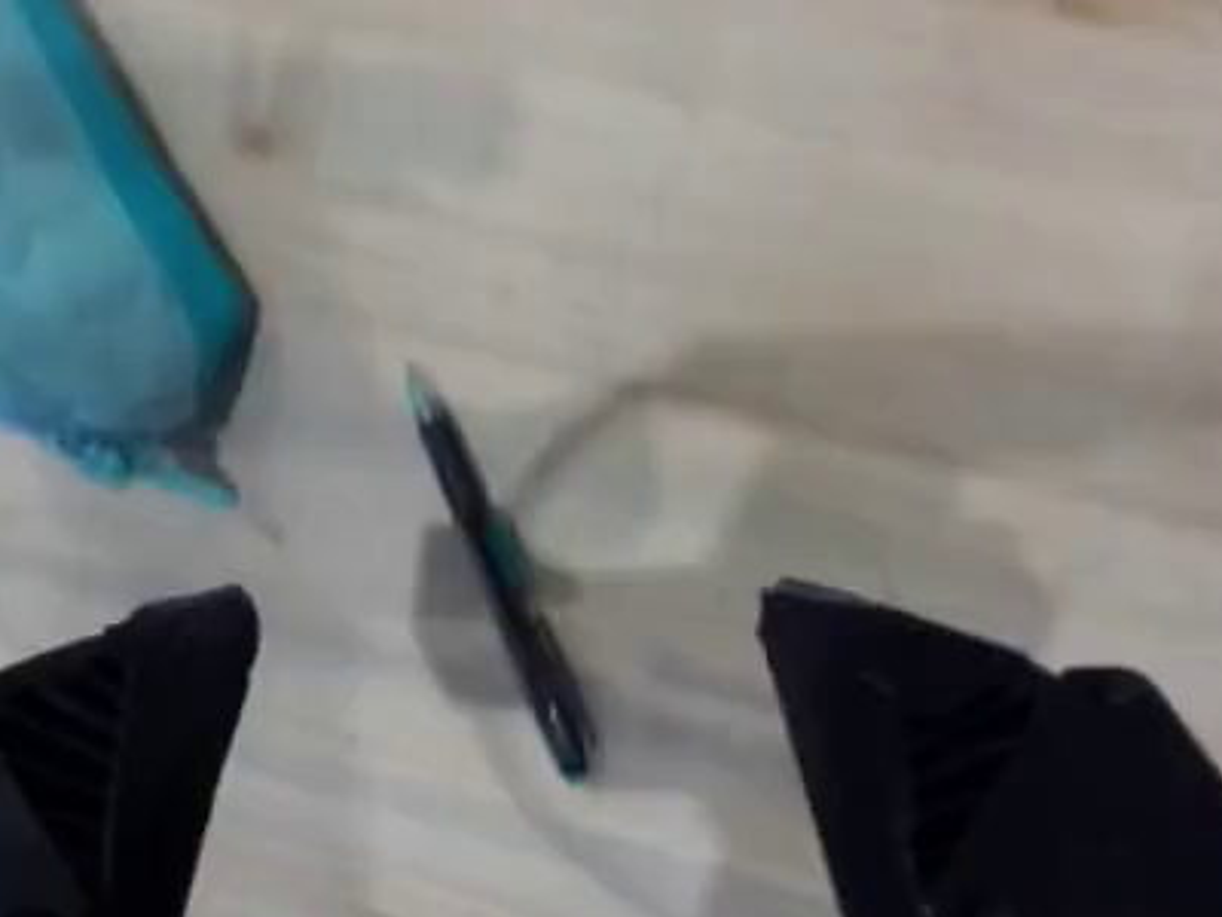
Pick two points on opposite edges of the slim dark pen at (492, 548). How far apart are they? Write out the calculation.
Physical size ≈ 14.2 cm
Edges: (418, 371), (587, 774)
Size in the image = √((587 − 418)² + (774 − 371)²) = 437 px
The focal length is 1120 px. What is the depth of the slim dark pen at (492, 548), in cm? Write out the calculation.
Depth = focal length × physical size / size in the image = 1120 × 14.2 / 437 = 36.4 cm
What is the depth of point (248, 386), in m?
0.37
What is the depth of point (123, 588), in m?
0.39
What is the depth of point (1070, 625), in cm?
34.2
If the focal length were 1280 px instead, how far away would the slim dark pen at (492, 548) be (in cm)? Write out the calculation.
Depth = focal length × physical size / size in the image = 1280 × 14.2 / 437 = 41.6 cm
